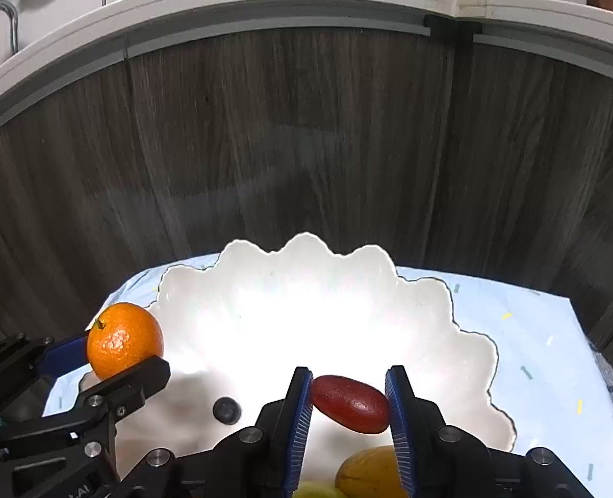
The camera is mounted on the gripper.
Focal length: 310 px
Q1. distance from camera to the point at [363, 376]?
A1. 227 millimetres

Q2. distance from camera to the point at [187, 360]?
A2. 238 millimetres

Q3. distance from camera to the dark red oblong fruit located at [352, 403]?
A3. 96 millimetres

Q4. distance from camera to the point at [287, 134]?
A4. 385 millimetres

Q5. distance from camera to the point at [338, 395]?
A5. 99 millimetres

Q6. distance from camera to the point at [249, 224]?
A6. 439 millimetres

